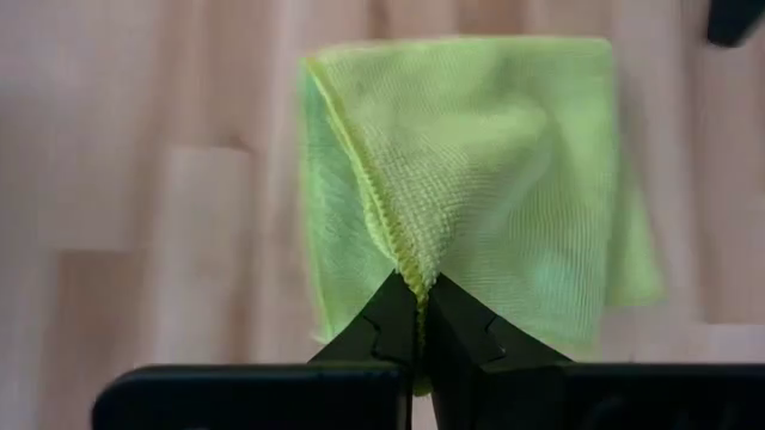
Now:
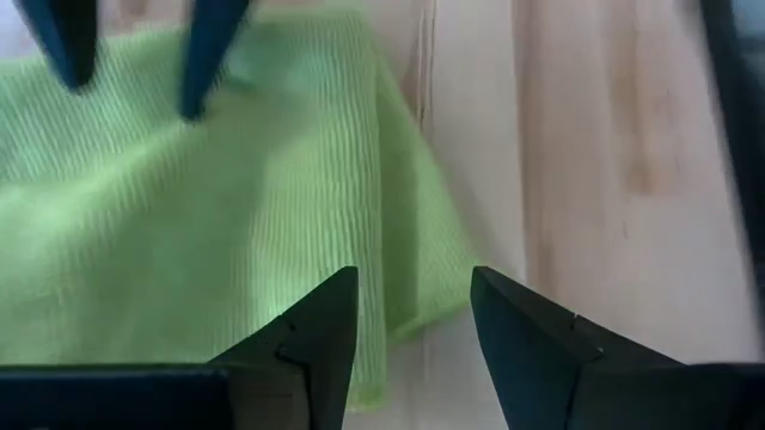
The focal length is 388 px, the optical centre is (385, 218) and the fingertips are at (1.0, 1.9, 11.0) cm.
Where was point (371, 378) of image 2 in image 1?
[586, 333]
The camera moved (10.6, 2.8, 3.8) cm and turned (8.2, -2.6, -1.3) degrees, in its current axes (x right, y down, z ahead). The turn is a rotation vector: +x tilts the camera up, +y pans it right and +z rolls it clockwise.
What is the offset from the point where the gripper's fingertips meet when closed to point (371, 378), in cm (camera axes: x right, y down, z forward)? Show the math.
Match in image 1: (586, 333)
Lens distortion: small
Without the rotation = (586, 333) rotated by (-8.2, 2.6, 1.3) degrees = (618, 406)
Disparity in x = 618 − 371 = 247 px
Pixels from centre = 618 − 385 = 233 px
Depth = (focal length × move right − pixels from centre × move ahead) / disparity = (388 × 10.6 − 233 × 3.8) / 247 = (4112.8 − 885.4) / 247 = 3227.4 / 247 = 13.1 cm
Right of the camera = (x − centre x) × depth / focal length = (371 − 385) × 13.1 / 388 = -0.5 cm
Down from the camera = (y − centre y) × depth / focal length = (378 − 218) × 13.1 / 388 = 5.4 cm
Offset = (right, down, depth) − fingertips = (-0.5, 5.4, 13.1) − (1.0, 1.9, 11.0) = (-1.5, 3.5, 2.1) cm
Between the fingers? no
